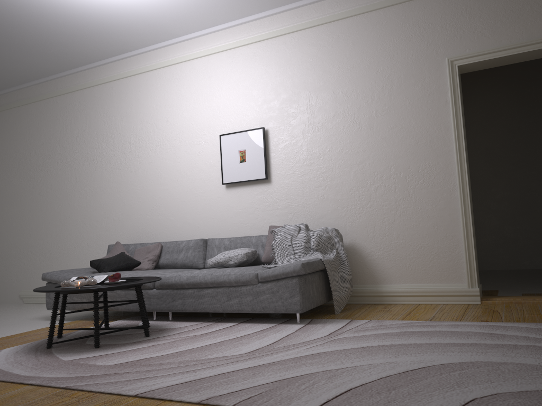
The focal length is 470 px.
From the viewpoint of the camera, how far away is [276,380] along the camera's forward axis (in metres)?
2.30

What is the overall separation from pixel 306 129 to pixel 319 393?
3.32 metres

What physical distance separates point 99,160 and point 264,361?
4550 millimetres

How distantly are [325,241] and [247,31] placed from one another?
2617 millimetres

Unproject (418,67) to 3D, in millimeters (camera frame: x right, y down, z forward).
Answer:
(1230, -1298, 4485)

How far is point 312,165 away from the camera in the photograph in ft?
16.2

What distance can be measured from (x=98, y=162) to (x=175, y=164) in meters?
1.30

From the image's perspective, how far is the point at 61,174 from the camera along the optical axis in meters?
6.56

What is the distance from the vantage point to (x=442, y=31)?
440 centimetres

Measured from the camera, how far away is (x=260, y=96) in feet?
17.1

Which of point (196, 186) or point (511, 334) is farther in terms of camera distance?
point (196, 186)

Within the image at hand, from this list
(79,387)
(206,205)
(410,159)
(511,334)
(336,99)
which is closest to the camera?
(79,387)

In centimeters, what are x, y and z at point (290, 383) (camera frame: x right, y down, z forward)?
(0, 86, 225)

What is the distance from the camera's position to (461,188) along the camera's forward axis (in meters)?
4.25

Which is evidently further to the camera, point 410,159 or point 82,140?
point 82,140

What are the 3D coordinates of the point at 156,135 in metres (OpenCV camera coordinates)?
(-1.66, -0.85, 5.84)

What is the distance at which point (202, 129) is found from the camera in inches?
218

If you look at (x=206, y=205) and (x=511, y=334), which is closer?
(x=511, y=334)

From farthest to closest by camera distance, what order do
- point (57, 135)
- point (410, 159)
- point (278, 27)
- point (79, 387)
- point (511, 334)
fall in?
1. point (57, 135)
2. point (278, 27)
3. point (410, 159)
4. point (511, 334)
5. point (79, 387)

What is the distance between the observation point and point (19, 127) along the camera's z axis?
22.9 feet

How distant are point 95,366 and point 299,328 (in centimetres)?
146

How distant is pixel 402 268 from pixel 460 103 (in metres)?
1.62

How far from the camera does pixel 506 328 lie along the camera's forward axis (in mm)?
3113
